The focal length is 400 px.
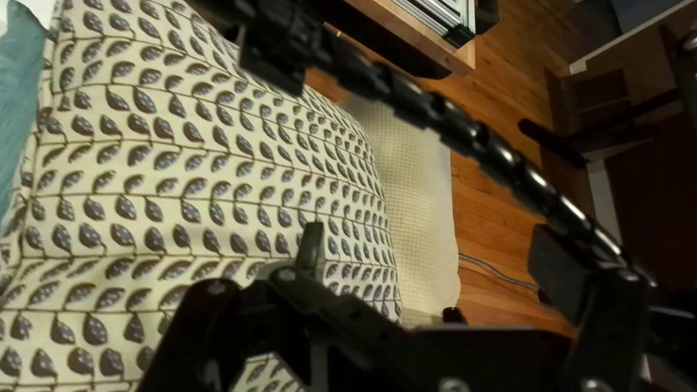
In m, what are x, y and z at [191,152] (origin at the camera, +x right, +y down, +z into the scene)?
(-0.134, -0.037, 0.333)

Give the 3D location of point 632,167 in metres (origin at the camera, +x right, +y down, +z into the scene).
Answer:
(1.569, -0.163, 2.238)

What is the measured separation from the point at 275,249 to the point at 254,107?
0.456 feet

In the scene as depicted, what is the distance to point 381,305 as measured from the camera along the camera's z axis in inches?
18.48

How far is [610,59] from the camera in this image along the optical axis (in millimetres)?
2527

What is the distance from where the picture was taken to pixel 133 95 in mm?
319

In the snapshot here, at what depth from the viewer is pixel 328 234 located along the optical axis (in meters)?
0.41

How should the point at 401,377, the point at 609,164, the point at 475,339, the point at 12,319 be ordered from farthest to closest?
the point at 609,164 > the point at 12,319 > the point at 475,339 > the point at 401,377

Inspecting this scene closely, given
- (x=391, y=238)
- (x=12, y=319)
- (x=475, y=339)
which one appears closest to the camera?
(x=475, y=339)

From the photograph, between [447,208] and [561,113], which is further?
[561,113]

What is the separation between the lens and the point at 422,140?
2.240ft

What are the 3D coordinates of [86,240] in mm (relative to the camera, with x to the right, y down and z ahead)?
(-190, 32, 287)

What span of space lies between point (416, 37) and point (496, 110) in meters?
1.63

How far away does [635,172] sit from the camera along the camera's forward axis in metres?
2.22

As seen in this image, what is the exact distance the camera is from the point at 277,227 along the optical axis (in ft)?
1.20

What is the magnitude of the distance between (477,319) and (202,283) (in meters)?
1.62

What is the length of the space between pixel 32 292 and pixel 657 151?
2.65 meters

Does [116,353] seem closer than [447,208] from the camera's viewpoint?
Yes

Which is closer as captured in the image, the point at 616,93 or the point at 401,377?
the point at 401,377

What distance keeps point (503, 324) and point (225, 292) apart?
5.733ft

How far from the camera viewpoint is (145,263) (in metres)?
0.29

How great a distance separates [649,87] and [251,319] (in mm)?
2820

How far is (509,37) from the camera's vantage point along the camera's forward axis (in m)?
2.47
